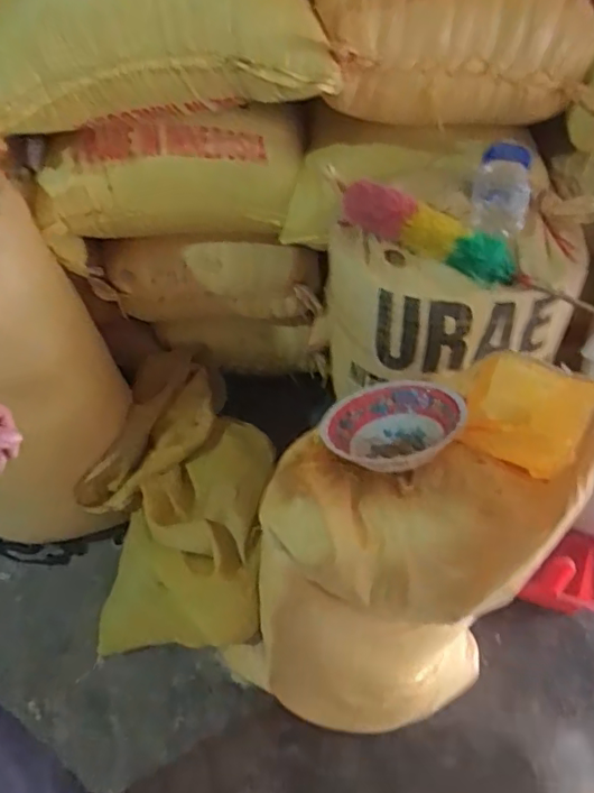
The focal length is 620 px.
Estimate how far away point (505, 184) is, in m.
0.950
